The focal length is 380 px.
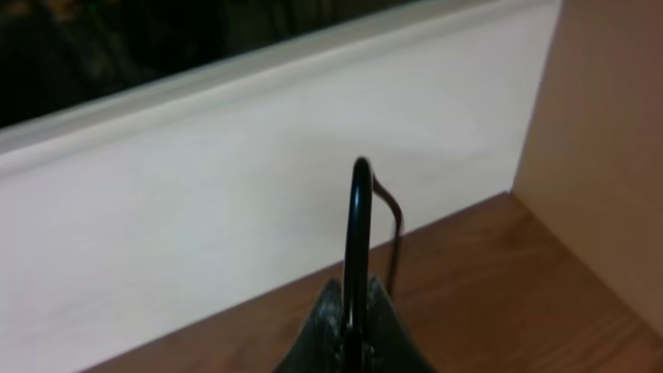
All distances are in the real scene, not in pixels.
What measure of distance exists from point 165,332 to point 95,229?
247 millimetres

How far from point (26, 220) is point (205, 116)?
220 mm

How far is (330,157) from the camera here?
518 mm

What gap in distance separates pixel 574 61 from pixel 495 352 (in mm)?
417

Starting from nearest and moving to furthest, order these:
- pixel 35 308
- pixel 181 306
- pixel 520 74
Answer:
1. pixel 35 308
2. pixel 520 74
3. pixel 181 306

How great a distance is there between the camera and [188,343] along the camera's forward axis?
0.614 metres

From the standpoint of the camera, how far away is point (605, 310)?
539mm

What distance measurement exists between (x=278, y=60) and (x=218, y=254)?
286 millimetres

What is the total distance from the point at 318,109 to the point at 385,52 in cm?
10.6

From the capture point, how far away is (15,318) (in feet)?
1.586

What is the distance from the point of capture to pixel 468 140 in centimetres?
60.4

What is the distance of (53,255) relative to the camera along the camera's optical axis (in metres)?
0.450

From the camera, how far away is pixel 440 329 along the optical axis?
56.3cm

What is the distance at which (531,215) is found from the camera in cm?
67.4

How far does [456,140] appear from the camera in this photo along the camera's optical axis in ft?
1.950

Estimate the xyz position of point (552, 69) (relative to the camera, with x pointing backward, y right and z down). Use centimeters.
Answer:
(-54.1, 32.6, -17.2)

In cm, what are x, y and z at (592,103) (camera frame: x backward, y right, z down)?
(-49.5, 35.2, -11.2)

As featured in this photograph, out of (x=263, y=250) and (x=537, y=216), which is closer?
(x=263, y=250)

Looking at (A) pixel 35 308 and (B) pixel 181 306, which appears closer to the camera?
(A) pixel 35 308

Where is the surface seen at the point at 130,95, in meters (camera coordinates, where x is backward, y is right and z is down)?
(-0.416, -0.219, -0.100)

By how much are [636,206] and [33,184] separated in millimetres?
712

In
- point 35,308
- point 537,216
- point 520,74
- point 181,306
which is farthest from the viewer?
point 537,216

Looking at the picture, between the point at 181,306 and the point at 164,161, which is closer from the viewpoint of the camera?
the point at 164,161
